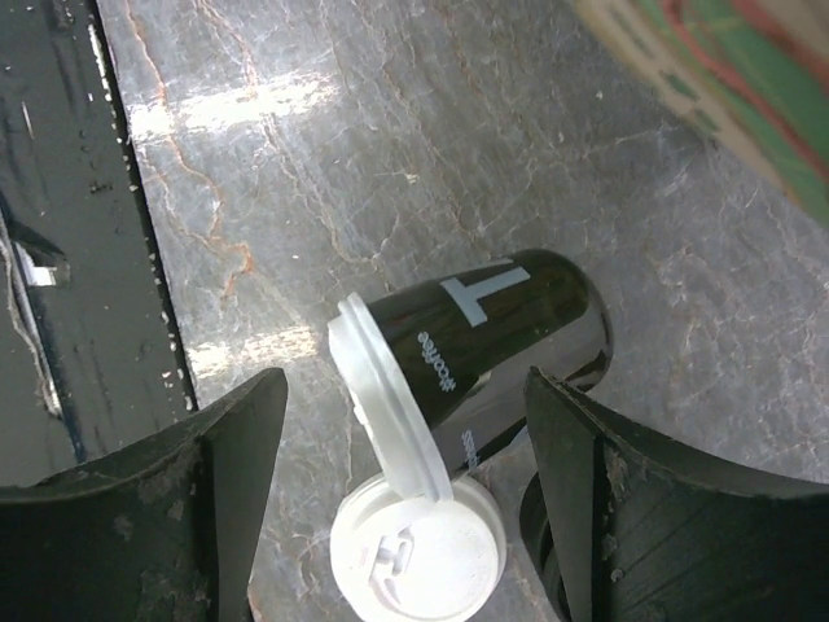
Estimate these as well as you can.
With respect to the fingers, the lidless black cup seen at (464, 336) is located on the right.
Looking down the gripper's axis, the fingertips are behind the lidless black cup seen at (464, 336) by 0.026 metres.
